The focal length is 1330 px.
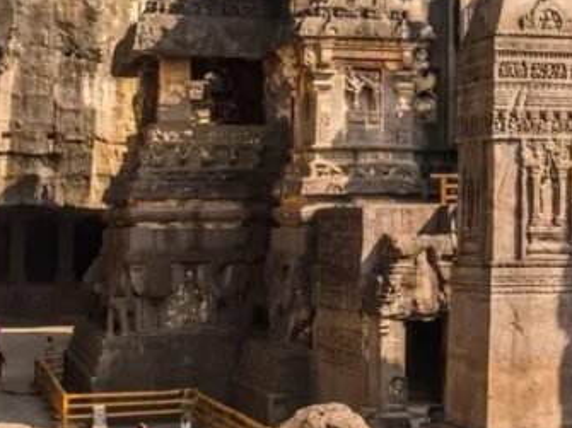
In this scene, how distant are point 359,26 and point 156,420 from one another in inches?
277

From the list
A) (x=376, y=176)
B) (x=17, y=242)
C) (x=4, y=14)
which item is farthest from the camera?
(x=17, y=242)

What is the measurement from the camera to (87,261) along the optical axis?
3962 centimetres

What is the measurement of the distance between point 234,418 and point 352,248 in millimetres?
2852

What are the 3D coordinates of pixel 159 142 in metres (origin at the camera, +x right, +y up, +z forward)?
(-2.12, 1.23, 23.22)

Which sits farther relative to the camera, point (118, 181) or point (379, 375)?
point (118, 181)

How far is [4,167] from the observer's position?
116 ft

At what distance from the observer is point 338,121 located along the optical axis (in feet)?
71.6

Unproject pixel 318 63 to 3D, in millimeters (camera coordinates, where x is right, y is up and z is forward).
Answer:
(528, 2439, 21679)

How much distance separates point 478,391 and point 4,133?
26.3m

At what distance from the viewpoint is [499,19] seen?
423 inches

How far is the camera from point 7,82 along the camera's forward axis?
3528 cm

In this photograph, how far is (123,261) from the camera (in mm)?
22828

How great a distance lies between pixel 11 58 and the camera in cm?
3501

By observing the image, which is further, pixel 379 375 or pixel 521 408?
pixel 379 375

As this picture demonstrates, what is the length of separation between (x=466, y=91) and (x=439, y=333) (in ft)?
34.0

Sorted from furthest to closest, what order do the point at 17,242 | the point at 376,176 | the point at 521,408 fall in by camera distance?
the point at 17,242
the point at 376,176
the point at 521,408

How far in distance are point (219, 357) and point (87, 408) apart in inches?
92.8

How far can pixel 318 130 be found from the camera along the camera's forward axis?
21750 millimetres

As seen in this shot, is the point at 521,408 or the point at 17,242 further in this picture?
the point at 17,242

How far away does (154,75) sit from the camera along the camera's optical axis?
25337 mm

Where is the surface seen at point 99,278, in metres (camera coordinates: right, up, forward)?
(-3.31, -1.15, 24.88)

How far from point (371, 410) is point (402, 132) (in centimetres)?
586
